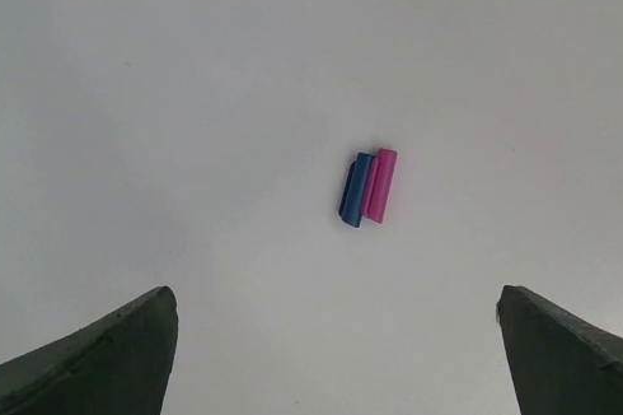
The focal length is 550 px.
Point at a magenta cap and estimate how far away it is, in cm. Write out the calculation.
Pixel: (384, 169)
Endpoints: (371, 219), (387, 150)
Span in pixels = sqrt((387 - 371)^2 + (219 - 150)^2) = 71 px
Physical span: about 4.0 cm
Distance = focal length * physical span / span in pixels = 550 * 4.0 / 71 = 31.0 cm
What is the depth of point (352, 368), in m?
0.330
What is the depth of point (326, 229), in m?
0.325
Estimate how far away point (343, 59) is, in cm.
31.4
